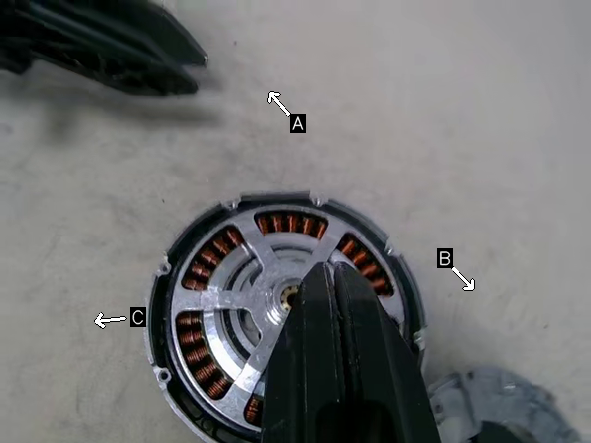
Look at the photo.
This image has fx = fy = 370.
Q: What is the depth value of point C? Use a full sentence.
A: In camera coordinates, point C has a depth of 0.127m.
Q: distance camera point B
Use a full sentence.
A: Along the camera's viewing axis, point B is 0.157m out.
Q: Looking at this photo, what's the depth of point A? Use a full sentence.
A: The z-distance from the camera to point A is 0.207m.
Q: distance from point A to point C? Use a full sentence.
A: The distance of point A from point C is about 0.145m.
